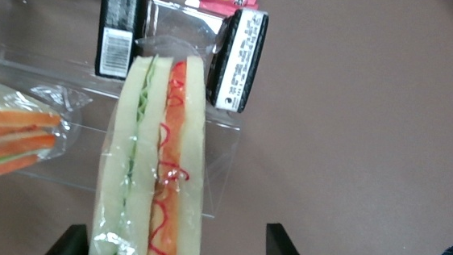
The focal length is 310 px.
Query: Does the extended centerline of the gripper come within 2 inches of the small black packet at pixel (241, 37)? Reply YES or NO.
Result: NO.
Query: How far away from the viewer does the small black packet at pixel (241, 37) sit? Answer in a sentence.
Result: The depth of the small black packet at pixel (241, 37) is 8.7 inches.
